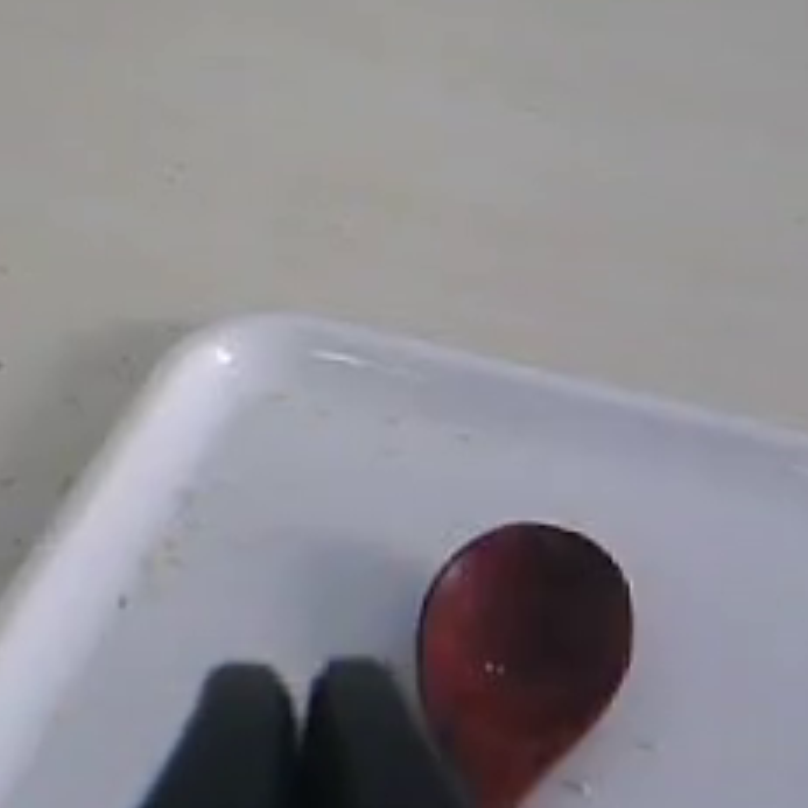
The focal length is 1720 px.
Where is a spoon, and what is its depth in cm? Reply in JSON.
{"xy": [526, 613], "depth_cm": 34.1}
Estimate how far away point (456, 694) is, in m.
0.327
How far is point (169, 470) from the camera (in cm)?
38.6
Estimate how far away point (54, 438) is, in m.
0.398
